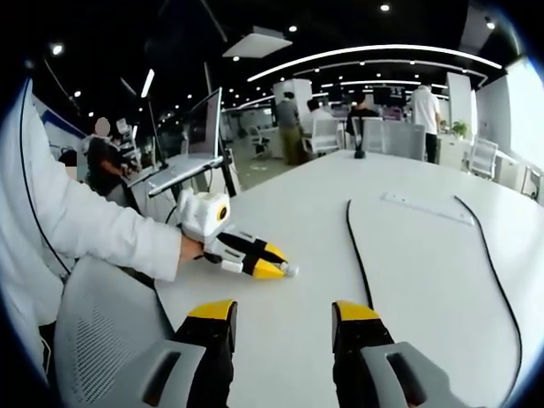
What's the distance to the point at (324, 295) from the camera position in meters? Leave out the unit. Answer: 0.245
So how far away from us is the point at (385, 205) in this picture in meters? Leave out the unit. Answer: 0.439
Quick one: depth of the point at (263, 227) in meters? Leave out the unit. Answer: 0.444
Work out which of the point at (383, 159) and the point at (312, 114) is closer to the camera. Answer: point at (383, 159)
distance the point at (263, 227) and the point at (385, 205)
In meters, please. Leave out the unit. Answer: 0.332
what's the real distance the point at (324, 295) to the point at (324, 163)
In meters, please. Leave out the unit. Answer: 0.732
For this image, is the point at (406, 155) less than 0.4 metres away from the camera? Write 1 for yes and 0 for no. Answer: 0
